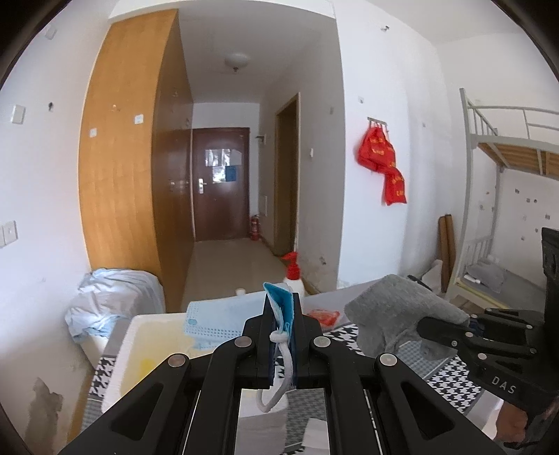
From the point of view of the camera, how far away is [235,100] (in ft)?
10.432

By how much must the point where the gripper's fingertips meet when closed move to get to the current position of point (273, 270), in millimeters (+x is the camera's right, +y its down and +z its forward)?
(-101, 292, 2521)

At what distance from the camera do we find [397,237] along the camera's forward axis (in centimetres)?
170.2

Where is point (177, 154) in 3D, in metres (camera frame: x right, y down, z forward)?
(-1.135, -0.974, 2.009)

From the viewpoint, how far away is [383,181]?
1.497 metres

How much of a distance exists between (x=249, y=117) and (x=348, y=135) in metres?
2.805

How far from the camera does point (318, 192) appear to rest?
5.844 ft

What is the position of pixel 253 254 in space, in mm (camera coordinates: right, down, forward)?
(-407, 159, 3181)

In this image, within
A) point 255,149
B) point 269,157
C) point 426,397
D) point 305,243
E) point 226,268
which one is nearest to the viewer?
point 426,397

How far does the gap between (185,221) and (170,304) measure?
1531 mm

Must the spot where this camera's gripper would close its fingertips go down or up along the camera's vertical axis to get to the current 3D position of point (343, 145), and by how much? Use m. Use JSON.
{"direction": "up", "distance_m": 0.717}

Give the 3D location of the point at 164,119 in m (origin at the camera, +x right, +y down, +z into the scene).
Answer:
(-0.904, -0.960, 1.280)

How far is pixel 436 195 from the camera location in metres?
1.773

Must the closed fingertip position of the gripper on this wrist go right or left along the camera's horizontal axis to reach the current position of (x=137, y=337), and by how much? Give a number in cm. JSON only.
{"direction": "left", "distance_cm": 18.5}

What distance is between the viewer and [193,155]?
329.4 cm

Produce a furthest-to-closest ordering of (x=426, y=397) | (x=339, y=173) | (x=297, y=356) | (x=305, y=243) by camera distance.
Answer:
1. (x=305, y=243)
2. (x=339, y=173)
3. (x=297, y=356)
4. (x=426, y=397)

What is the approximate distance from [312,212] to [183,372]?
1.916 meters

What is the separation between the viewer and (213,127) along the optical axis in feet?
10.728

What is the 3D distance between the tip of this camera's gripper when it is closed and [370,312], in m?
0.092

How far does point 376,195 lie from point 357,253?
472 mm

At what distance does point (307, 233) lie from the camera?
2.066 meters

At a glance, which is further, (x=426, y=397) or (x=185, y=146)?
(x=185, y=146)

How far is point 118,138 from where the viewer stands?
94.4 cm

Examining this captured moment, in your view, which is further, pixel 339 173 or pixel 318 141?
pixel 318 141

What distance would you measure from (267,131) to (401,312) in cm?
340.9

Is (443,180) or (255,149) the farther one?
(255,149)

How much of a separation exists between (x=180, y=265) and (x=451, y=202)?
120.86 inches
